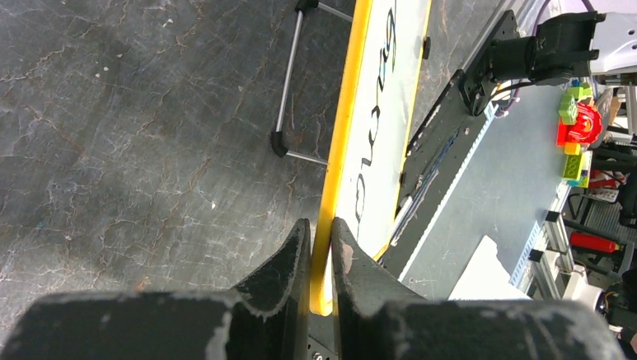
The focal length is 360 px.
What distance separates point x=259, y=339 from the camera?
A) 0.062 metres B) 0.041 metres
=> B) 0.041 metres
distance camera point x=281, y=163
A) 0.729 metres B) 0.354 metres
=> B) 0.354 metres
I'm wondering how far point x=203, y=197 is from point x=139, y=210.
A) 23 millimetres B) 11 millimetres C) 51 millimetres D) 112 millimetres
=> C) 51 millimetres
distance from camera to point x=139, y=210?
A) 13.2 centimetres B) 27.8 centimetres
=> B) 27.8 centimetres
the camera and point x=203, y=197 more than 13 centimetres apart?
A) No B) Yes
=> B) Yes
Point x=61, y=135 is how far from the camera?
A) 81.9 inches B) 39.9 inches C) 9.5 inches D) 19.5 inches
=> C) 9.5 inches
